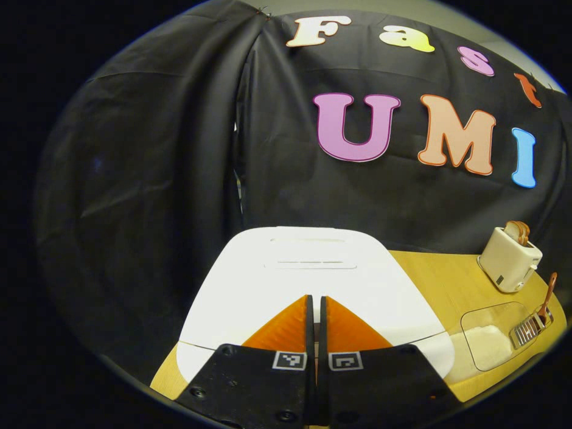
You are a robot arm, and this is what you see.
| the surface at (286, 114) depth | 0.59 m |
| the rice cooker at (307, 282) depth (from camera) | 0.20 m |
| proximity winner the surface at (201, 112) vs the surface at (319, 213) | the surface at (201, 112) |
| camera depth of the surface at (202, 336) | 0.11 m |
